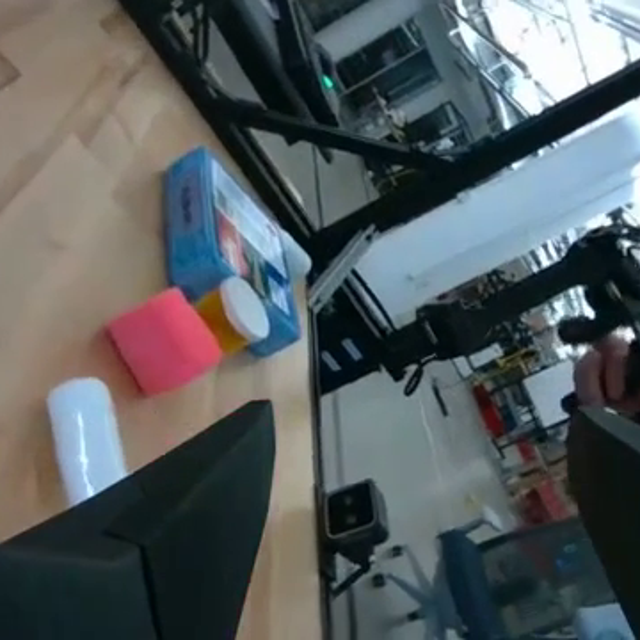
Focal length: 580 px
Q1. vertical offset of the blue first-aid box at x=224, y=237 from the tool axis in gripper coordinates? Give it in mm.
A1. down: 38

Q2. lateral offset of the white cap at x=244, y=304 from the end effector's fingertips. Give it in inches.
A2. left: 4.0

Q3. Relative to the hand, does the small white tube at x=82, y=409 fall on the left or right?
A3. left

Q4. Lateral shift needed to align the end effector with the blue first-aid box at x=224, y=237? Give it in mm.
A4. left: 132

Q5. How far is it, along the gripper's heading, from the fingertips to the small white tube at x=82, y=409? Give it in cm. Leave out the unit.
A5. 16.0

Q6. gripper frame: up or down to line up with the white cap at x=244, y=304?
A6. down

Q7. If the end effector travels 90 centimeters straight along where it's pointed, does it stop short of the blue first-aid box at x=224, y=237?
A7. Nope

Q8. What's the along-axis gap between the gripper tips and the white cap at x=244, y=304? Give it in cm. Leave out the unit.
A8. 29.5

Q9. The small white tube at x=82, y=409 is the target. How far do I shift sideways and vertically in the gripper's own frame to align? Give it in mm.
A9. left: 155 / down: 83

